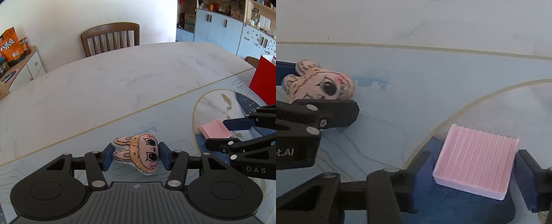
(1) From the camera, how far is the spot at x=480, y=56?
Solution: approx. 0.23 meters
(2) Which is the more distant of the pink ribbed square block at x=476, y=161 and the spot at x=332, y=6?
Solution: the spot at x=332, y=6
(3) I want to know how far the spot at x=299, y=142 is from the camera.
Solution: approx. 0.13 meters
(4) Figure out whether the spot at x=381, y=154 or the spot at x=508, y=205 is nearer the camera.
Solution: the spot at x=508, y=205
